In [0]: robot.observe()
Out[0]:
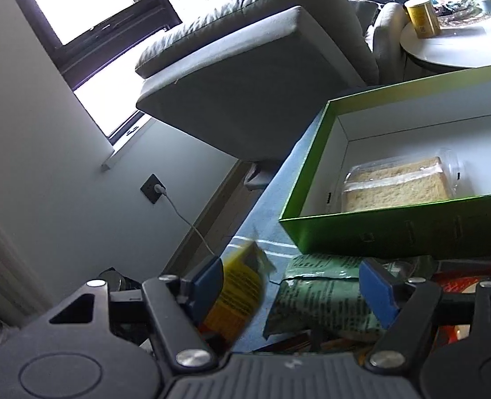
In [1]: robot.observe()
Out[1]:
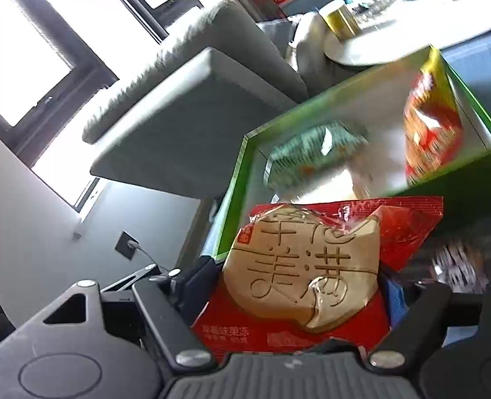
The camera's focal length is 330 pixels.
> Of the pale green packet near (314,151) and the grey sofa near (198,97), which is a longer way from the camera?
the grey sofa
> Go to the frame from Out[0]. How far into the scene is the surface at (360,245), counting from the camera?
roughly 10.1 inches
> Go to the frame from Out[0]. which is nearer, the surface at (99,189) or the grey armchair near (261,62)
the grey armchair near (261,62)
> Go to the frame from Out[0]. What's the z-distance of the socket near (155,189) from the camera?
roughly 48.2 inches
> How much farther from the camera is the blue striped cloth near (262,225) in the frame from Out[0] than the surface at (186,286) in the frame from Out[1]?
11.4 inches
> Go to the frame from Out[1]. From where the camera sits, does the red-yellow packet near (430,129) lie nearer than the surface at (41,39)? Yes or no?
yes
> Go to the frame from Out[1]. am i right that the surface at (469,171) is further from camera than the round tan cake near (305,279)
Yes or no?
yes
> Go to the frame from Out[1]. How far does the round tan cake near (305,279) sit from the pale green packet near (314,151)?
roughly 9.9 inches
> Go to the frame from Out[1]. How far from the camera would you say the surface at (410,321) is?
roughly 2.6 inches
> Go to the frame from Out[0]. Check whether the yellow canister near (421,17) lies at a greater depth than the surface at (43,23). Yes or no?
no
